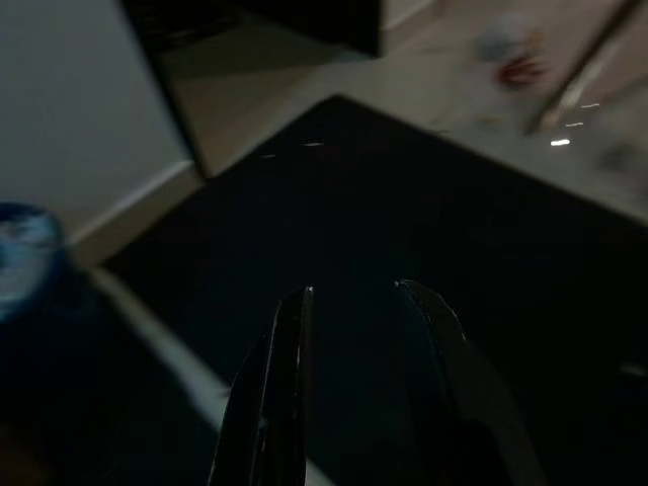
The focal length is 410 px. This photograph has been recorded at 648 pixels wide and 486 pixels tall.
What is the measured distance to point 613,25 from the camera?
3.023 ft

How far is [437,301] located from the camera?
8.9cm

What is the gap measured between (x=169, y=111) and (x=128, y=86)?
0.362 ft

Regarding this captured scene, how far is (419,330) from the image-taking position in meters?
0.084

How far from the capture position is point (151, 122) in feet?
3.124

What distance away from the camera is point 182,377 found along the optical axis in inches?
33.07

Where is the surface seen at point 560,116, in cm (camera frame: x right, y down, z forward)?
(70.9, -36.3, 123.3)

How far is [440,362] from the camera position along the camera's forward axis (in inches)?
2.84

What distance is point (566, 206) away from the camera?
1.012 metres

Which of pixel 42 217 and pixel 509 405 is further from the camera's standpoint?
pixel 42 217

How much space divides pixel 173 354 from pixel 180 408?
11.2cm

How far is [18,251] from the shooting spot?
70.4cm

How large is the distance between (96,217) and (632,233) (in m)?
1.244

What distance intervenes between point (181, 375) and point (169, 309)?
157 millimetres

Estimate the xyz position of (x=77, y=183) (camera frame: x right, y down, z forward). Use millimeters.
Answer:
(-535, -118, 895)

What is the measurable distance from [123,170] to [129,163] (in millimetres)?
22

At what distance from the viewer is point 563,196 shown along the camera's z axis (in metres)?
1.032

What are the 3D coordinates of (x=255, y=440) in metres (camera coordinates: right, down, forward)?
(-0.010, 0.030, 0.062)

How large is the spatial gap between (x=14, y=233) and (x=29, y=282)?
0.414 feet
